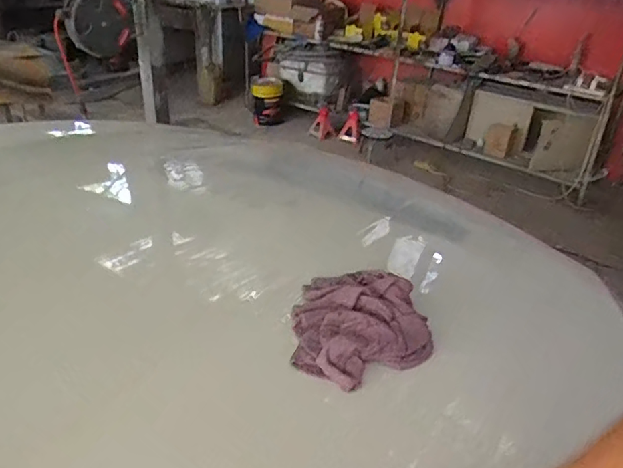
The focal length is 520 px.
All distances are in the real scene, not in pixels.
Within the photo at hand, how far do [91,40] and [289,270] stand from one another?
188.9 cm

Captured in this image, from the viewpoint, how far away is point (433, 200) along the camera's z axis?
1.16 metres

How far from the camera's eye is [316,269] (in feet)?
4.44

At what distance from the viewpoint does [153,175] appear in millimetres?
1339

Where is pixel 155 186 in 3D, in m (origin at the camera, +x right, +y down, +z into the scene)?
(-0.404, -0.122, 1.354)

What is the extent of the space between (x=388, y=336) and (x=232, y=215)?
2.635ft

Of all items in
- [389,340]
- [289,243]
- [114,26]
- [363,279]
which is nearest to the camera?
[389,340]

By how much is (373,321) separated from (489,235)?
0.64 meters

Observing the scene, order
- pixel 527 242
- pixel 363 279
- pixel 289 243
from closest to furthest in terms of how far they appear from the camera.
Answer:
pixel 363 279 < pixel 527 242 < pixel 289 243

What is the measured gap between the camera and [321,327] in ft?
2.00

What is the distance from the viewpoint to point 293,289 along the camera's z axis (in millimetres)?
1391

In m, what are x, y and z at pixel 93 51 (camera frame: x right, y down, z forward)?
(-1.075, -0.901, 2.575)

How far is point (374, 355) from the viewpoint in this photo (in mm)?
584

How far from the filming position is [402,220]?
1213mm

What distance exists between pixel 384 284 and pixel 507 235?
1.838ft

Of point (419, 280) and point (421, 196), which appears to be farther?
point (419, 280)

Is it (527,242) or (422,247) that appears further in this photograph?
(422,247)

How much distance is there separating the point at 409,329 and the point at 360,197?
2.070ft

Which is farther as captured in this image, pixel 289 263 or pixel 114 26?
pixel 114 26

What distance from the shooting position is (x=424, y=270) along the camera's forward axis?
1.53m

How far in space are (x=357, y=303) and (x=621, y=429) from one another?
311 millimetres

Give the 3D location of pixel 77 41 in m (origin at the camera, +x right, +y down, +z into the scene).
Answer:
(-1.124, -0.925, 2.507)

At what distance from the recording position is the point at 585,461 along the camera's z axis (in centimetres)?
37.7
